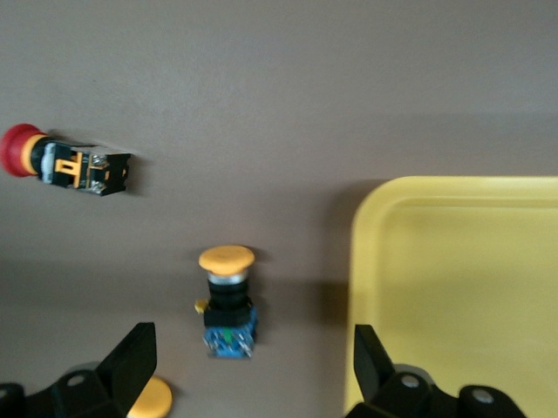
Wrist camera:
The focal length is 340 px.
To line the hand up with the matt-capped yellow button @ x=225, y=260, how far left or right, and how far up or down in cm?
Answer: left: 2.7 centimeters / up: 1.6 centimeters
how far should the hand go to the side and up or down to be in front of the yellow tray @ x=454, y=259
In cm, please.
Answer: right: 14.0 centimeters / up: 1.4 centimeters
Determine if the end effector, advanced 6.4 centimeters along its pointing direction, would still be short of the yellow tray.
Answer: yes
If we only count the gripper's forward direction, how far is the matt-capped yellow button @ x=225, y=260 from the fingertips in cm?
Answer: 7.4 centimeters
